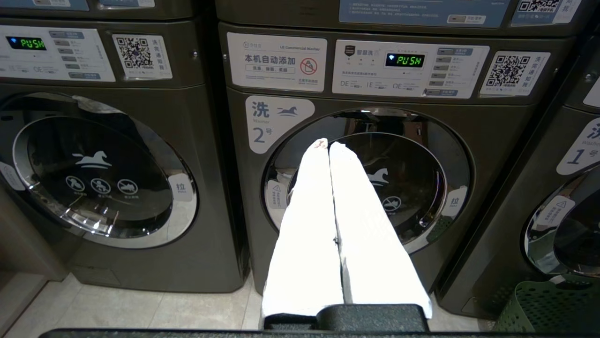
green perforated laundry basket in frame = Yes.
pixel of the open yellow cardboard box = Can't see any open yellow cardboard box.
